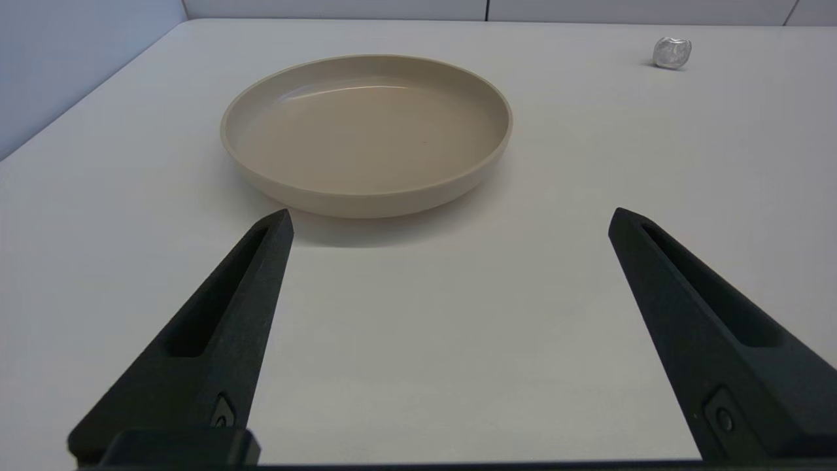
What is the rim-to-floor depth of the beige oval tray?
around 3 centimeters
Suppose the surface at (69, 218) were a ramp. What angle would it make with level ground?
around 0°
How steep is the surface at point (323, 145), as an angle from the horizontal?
around 2°
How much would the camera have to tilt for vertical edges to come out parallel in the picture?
around 43°
